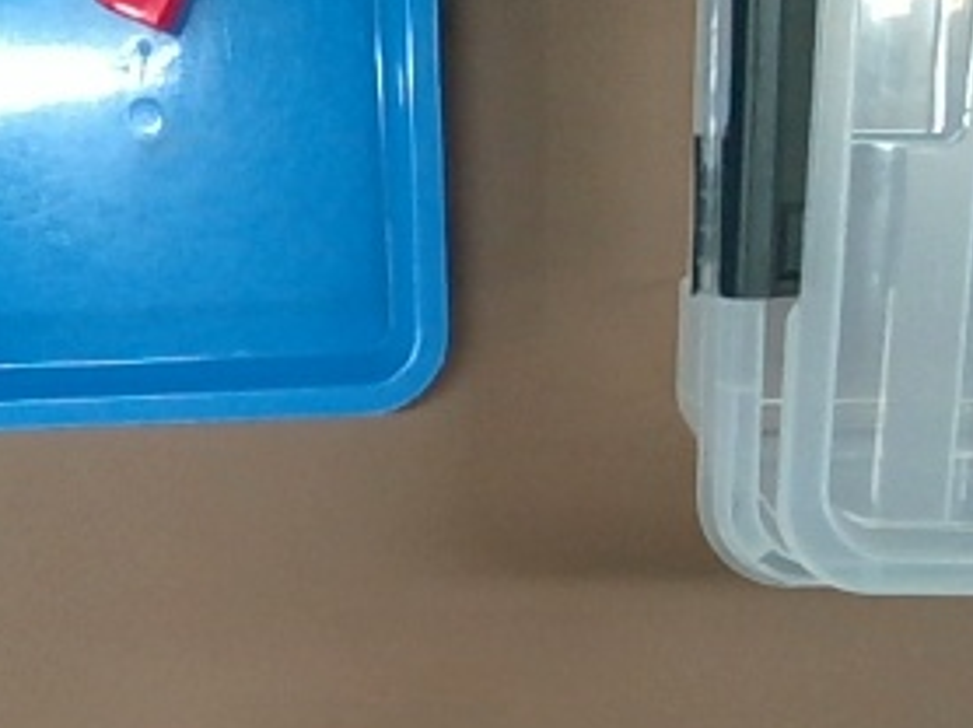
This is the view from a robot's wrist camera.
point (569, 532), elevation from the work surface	0 cm
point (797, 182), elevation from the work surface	17 cm
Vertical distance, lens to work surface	63 cm
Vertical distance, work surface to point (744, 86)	17 cm
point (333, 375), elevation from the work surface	2 cm
